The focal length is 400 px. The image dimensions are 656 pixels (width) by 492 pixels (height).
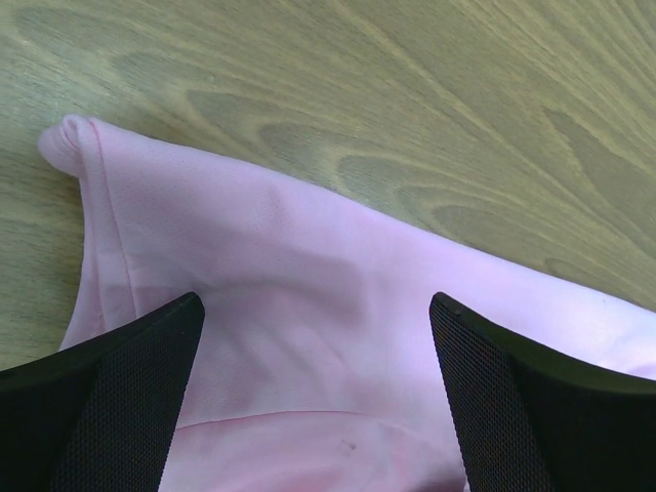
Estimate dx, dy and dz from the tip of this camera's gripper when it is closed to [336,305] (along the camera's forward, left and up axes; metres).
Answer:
(0.025, -0.009, -0.005)

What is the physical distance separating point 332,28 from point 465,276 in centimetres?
13.2

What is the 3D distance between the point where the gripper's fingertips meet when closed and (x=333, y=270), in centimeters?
2.4

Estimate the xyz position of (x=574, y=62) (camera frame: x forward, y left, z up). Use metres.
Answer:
(0.218, -0.134, 0.104)

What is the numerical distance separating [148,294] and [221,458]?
76 mm

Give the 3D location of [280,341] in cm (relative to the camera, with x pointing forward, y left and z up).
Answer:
(16.6, 2.1, -3.8)

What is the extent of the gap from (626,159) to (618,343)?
12.5 centimetres

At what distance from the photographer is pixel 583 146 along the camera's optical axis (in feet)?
0.773

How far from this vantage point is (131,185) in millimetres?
128

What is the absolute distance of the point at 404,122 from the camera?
0.584ft

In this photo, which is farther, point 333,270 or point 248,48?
point 333,270

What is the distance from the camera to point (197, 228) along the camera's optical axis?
14.0cm

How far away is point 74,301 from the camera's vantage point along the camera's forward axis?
136 millimetres

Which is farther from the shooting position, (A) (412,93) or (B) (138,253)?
(A) (412,93)

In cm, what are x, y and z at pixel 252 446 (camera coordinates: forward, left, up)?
(17.0, 3.3, -8.3)

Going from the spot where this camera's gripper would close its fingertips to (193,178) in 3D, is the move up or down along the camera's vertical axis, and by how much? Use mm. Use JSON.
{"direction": "up", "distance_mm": 43}

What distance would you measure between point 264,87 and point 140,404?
113mm

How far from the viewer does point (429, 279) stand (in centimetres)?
19.7

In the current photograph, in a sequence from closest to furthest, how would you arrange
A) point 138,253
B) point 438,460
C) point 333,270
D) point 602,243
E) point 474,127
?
point 138,253 → point 333,270 → point 474,127 → point 438,460 → point 602,243

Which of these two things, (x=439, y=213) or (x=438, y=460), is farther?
(x=438, y=460)

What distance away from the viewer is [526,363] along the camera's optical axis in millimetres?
82

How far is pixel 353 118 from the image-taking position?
167mm

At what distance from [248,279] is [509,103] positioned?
15.8cm

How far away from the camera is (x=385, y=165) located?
0.178 meters

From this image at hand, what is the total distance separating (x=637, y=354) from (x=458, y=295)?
183 mm

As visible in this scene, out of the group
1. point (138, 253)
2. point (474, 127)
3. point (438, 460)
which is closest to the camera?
point (138, 253)

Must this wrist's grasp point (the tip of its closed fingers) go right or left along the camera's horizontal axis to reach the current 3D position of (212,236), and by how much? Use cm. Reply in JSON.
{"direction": "left", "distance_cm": 3.6}
